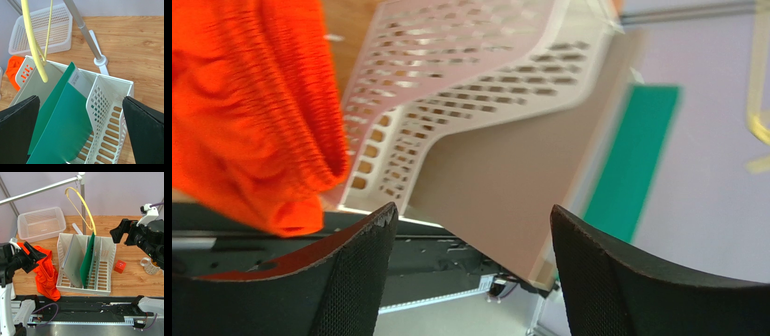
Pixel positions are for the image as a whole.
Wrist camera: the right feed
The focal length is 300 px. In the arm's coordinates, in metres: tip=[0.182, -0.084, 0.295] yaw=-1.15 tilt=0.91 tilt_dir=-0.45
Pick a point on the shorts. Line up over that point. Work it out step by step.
Shorts: at (248, 118)
Where the gripper would land: (325, 137)
Offset right in the picture: about -0.055 m
Offset up in the picture: about 0.022 m
Picture right, in the arm's axes = (cos(yaw), sin(yaw)) = (cos(-1.15), sin(-1.15)) = (0.408, -0.913)
Picture up, in the arm's axes = (-sin(yaw), cos(yaw)) = (0.913, 0.408)
Move = offset right * picture right + offset up * picture up = -0.055 * (0.408, -0.913) + 0.022 * (0.913, 0.408) = (-0.002, 0.059) m
Target = tip + move = (0.182, -0.084) + (-0.002, 0.059) = (0.180, -0.025) m
Distance to move = sqrt((-0.002)^2 + 0.059^2) = 0.059 m
Already lined up (within 0.02 m)? 0.059 >= 0.02, so no
